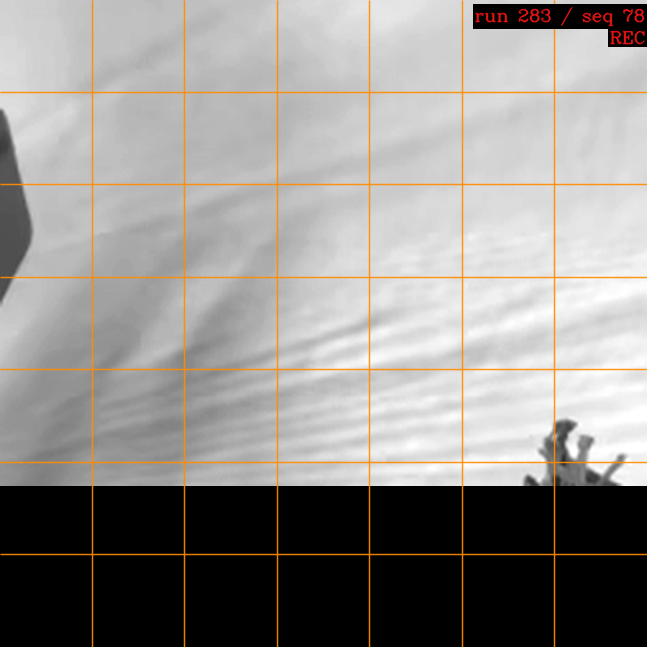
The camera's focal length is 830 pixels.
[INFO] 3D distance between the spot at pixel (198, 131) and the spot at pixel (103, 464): 0.225 m
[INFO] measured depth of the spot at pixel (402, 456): 0.359 m
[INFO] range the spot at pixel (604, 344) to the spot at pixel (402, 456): 0.089 m
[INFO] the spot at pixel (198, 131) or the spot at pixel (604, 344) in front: the spot at pixel (604, 344)
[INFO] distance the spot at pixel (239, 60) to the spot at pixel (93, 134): 0.155 m
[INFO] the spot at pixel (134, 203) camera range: 0.563 m
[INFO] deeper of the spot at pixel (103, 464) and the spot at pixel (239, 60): the spot at pixel (239, 60)
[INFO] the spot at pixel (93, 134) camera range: 0.645 m
